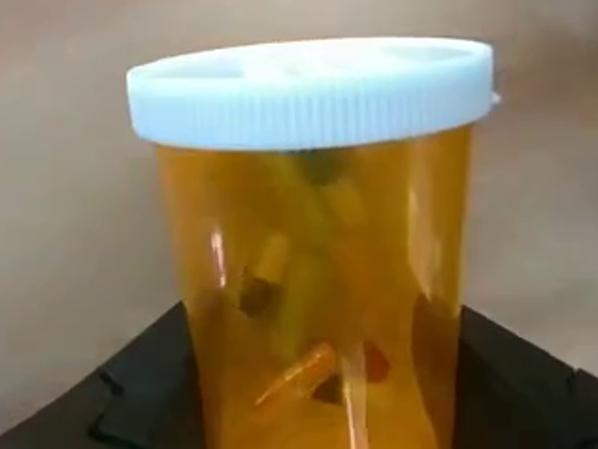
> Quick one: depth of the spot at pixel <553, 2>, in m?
0.108 m
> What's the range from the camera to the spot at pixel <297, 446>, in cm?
7.9 cm
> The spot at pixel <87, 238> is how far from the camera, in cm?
10.9 cm
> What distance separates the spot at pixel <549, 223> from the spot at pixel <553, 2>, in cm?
4.0 cm
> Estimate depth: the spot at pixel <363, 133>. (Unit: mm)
64 mm
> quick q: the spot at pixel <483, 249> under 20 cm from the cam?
yes
